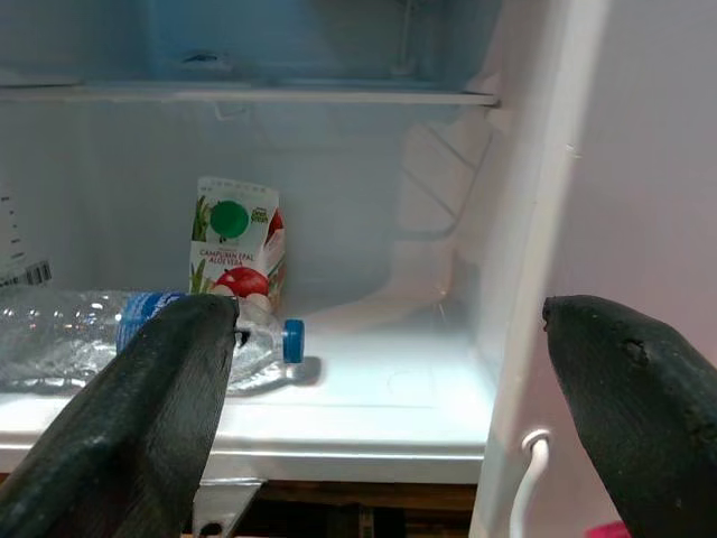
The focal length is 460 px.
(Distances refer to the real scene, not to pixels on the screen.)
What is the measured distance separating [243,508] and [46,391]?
0.142m

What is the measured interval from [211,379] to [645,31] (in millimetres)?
168

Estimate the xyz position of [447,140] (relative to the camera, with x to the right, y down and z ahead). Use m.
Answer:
(0.075, -0.101, 0.376)

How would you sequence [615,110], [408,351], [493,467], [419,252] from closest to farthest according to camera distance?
[615,110], [493,467], [408,351], [419,252]

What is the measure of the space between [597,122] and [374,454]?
0.193m

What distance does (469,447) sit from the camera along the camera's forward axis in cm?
24.3

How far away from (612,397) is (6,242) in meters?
0.369

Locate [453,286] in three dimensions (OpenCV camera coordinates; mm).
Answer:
(86, 21, 406)

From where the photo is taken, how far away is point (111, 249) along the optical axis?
411mm

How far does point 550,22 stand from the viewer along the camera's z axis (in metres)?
0.206

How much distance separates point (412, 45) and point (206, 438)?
1.543 ft

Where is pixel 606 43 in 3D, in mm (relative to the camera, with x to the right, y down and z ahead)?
(84, -74, 152)

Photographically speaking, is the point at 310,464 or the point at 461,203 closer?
the point at 310,464

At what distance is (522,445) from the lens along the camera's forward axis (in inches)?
8.20

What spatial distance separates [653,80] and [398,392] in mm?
213

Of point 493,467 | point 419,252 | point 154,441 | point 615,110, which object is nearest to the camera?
point 154,441

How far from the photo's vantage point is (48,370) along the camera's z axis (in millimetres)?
276

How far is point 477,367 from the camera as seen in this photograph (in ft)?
1.009

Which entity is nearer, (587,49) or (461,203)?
(587,49)

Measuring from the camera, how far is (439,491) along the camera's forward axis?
25.6 cm

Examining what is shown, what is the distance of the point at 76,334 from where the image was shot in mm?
271

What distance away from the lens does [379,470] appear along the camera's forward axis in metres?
0.249
